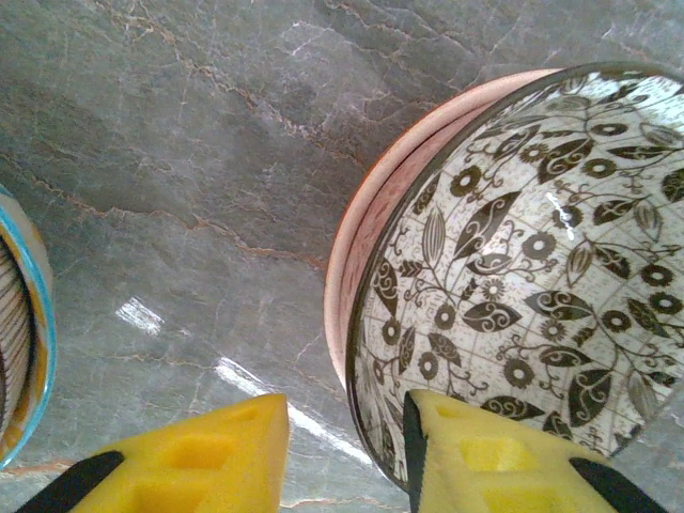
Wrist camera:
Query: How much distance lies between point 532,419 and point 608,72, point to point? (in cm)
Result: Roughly 11.5 cm in a straight line.
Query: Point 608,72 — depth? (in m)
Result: 0.094 m, roughly.
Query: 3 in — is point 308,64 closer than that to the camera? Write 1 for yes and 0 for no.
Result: 0
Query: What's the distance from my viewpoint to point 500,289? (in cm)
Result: Approximately 15.8 cm.
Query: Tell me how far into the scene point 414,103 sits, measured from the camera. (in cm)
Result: 15.2 cm, roughly.
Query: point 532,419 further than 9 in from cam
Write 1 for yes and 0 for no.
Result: 0
